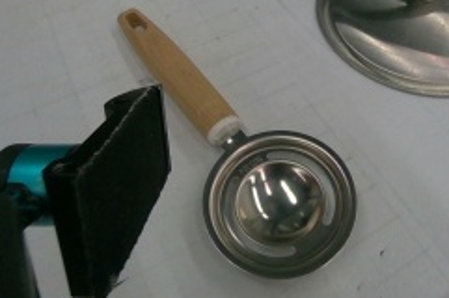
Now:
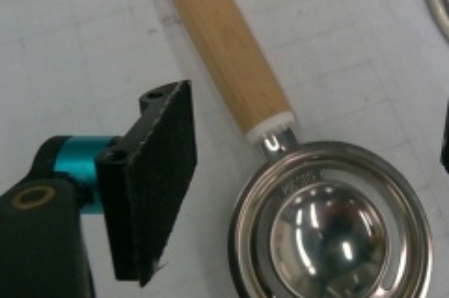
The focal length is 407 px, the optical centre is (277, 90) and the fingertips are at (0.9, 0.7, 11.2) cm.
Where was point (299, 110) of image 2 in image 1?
[245, 120]
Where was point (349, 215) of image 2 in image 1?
[291, 177]
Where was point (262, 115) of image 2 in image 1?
[216, 119]
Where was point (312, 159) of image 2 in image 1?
[259, 146]
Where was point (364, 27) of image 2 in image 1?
[285, 63]
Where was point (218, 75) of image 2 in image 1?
[182, 101]
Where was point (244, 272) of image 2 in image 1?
[219, 234]
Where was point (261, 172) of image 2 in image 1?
[222, 161]
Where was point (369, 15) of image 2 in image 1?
[289, 56]
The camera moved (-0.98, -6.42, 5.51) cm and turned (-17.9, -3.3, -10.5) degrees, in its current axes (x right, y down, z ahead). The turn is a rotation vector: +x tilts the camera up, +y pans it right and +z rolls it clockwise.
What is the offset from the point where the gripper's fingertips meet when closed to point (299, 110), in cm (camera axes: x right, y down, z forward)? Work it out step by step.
Match in image 1: (245, 120)
Lens distortion: small
Without the rotation = (245, 120) rotated by (17.9, 3.3, 10.5) degrees = (275, -13)
Disparity in y = -13 − 110 = -123 px
Pixels from centre = -13 − 90 = -103 px
Depth = (focal length × move down − pixels from centre × move ahead) / disparity = (407 × (-6.42) − (-103) × 5.51) / (-123) = (-2612.94 − (-567.53)) / (-123) = -2045.41 / (-123) = 16.6 cm
Right of the camera = (x − centre x) × depth / focal length = (299 − 277) × 16.6 / 407 = 0.9 cm
Down from the camera = (y − centre y) × depth / focal length = (110 − 90) × 16.6 / 407 = 0.8 cm
Offset = (right, down, depth) − fingertips = (0.9, 0.8, 16.6) − (0.9, 0.7, 11.2) = (0.0, 0.1, 5.4) cm
If I closed now, would that point be between the fingertips? no
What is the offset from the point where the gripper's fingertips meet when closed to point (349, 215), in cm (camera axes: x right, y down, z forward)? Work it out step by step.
Match in image 1: (291, 177)
Lens distortion: small
Without the rotation = (291, 177) rotated by (17.9, 3.3, 10.5) degrees = (310, 52)
Disparity in y = 52 − 215 = -163 px
Pixels from centre = 52 − 90 = -38 px
Depth = (focal length × move down − pixels from centre × move ahead) / disparity = (407 × (-6.42) − (-38) × 5.51) / (-163) = (-2612.94 − (-209.38)) / (-163) = -2403.56 / (-163) = 14.7 cm
Right of the camera = (x − centre x) × depth / focal length = (349 − 277) × 14.7 / 407 = 2.6 cm
Down from the camera = (y − centre y) × depth / focal length = (215 − 90) × 14.7 / 407 = 4.5 cm
Offset = (right, down, depth) − fingertips = (2.6, 4.5, 14.7) − (0.9, 0.7, 11.2) = (1.7, 3.8, 3.5) cm
If I closed now, would that point be between the fingertips? no
